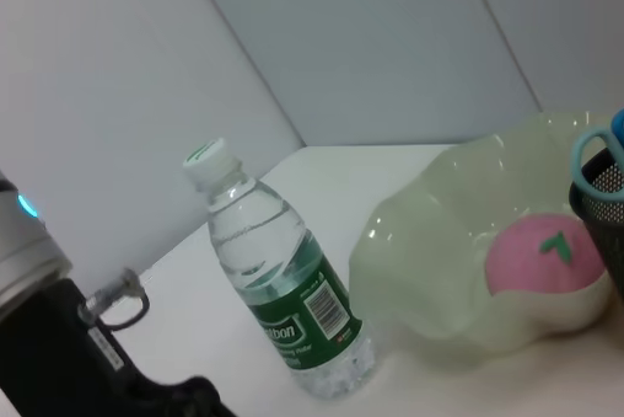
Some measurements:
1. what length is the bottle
7.2 inches
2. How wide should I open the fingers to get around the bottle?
2.3 inches
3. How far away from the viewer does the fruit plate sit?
20.7 inches
